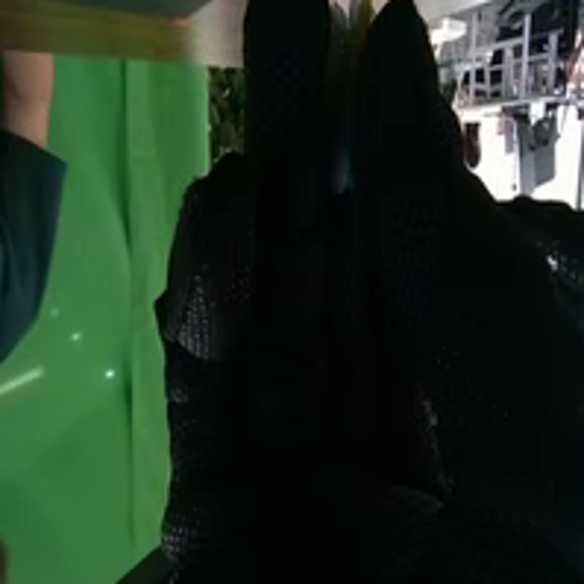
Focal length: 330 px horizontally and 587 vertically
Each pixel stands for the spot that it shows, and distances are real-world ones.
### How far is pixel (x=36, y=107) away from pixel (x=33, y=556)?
95 centimetres

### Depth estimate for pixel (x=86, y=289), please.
110 centimetres

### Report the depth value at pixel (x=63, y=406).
114 centimetres

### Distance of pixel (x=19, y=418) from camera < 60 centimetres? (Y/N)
N

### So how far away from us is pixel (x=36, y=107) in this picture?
64 centimetres

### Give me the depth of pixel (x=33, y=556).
115 centimetres

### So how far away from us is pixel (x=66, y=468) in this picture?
118 centimetres

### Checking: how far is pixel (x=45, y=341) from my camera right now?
107 centimetres

